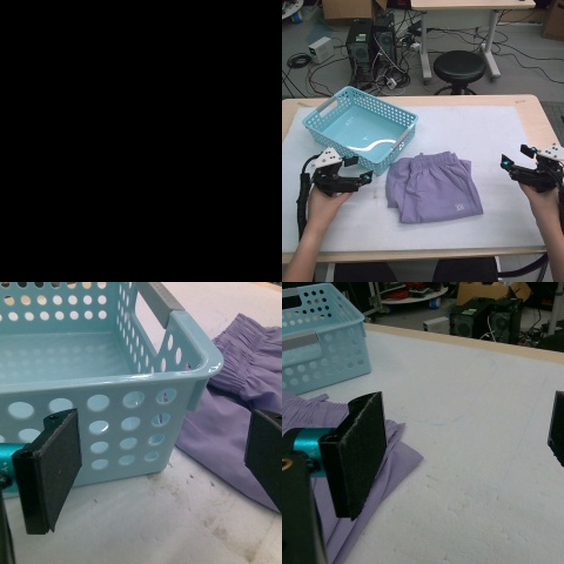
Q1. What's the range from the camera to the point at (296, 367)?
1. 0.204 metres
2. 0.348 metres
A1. 2

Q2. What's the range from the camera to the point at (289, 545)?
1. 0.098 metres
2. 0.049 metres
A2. 2

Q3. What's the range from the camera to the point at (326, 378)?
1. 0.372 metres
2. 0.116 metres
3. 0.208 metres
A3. 1

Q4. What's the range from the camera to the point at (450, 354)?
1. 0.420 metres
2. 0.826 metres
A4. 1

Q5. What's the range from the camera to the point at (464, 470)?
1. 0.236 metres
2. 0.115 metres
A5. 1

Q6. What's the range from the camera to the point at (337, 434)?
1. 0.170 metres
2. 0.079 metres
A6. 2

